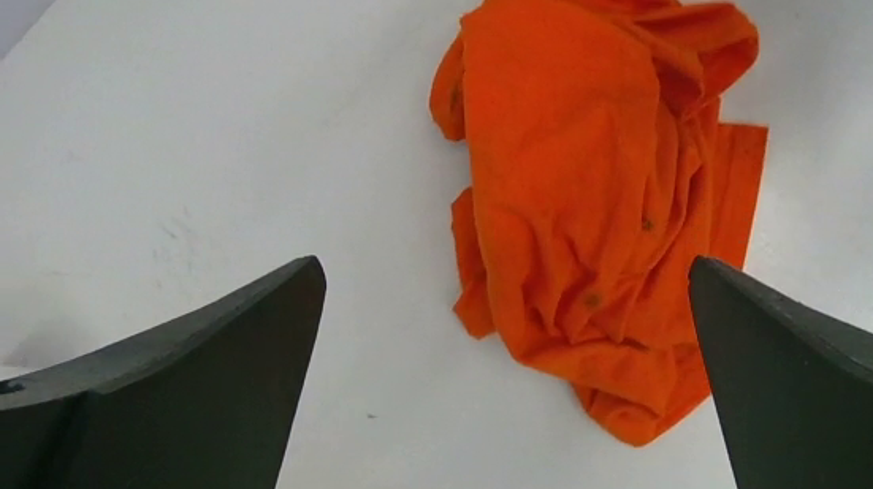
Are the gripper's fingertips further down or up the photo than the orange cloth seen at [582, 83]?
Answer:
down
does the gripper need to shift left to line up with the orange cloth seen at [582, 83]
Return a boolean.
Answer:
false
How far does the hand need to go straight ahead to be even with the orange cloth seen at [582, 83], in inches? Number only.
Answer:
6.7
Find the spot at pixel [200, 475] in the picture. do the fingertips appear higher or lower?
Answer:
higher
